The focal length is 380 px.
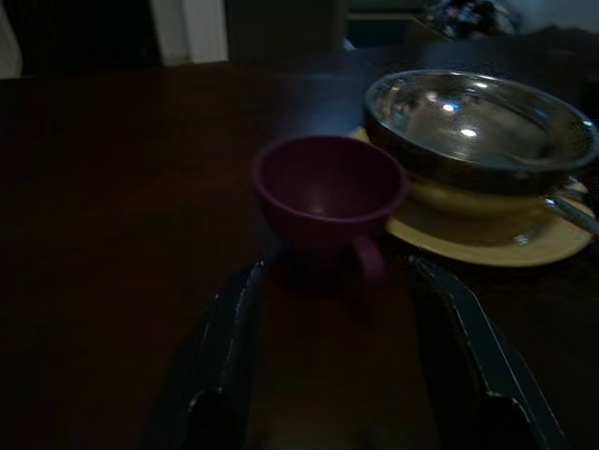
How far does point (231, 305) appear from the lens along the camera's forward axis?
82mm

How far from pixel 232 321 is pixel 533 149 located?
0.309 m

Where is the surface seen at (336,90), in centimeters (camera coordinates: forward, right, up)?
(50.6, 4.5, 17.6)

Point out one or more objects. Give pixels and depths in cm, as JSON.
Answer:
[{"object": "purple cup", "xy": [328, 192], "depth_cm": 28.2}]

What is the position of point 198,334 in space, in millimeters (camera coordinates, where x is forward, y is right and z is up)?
(76, -21, -22)

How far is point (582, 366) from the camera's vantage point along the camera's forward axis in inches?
8.65

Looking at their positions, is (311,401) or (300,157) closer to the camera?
(311,401)

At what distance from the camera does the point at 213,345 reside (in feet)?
0.236

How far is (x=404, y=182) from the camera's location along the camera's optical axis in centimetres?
23.9

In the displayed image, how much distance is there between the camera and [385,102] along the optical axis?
0.319 m

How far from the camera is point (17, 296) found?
9.40 inches

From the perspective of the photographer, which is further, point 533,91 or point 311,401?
point 533,91

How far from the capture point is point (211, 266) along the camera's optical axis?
0.867ft

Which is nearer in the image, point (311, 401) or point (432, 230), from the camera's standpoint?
point (311, 401)

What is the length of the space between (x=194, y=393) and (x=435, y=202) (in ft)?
0.798

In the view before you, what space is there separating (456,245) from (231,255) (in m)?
0.163

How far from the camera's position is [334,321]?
233 millimetres

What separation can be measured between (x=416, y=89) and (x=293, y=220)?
201 mm
